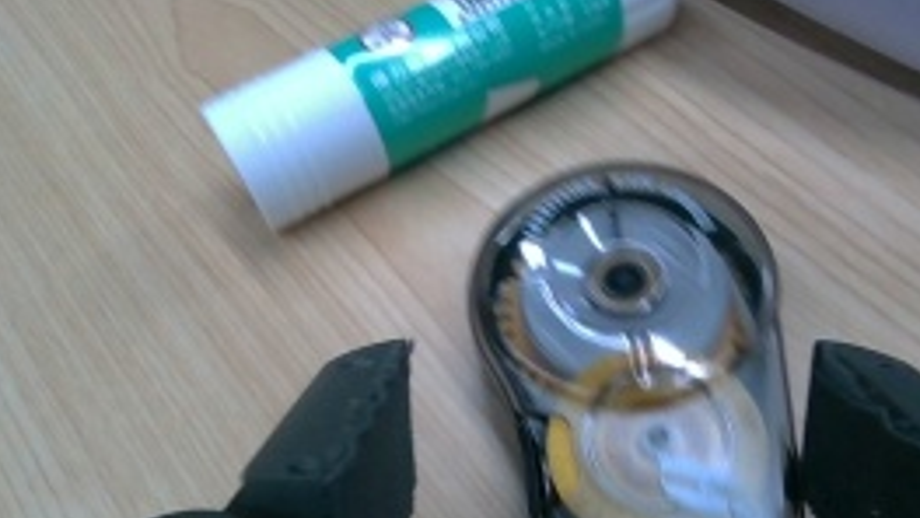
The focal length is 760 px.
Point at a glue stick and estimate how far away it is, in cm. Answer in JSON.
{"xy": [446, 64], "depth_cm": 14.1}
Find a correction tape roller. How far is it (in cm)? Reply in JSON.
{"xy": [648, 439], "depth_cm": 9.3}
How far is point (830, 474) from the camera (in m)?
0.09
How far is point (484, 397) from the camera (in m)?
0.13
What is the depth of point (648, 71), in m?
0.17
